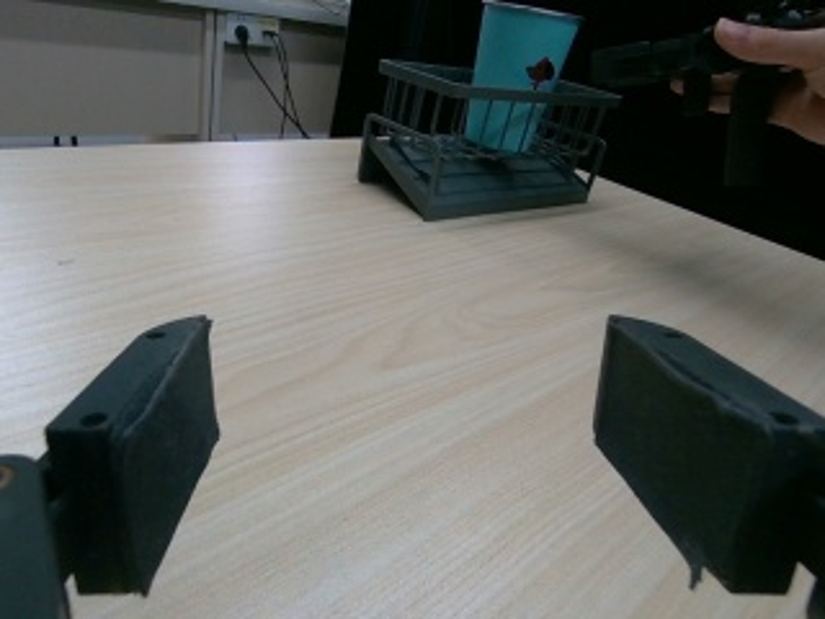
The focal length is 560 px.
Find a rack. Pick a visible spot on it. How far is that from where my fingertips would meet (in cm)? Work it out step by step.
Where the fingertips would meet: at (408, 346), depth ≈ 11.4 cm
Rack: at (462, 176), depth ≈ 48.6 cm
Forward = object depth − fingertip depth = 48.6 − 11.4 = 37.2 cm
Right of the fingertips ≈ 7.9 cm
Down from the fingertips ≈ -12.3 cm
Distance = √(forward² + right² + down²) = √(37.2² + 7.9² + (-12.3)²) = 40.0 cm
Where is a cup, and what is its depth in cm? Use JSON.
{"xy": [527, 32], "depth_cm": 44.7}
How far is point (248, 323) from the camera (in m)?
0.276
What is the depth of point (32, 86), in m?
1.372
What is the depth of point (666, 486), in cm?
8.3
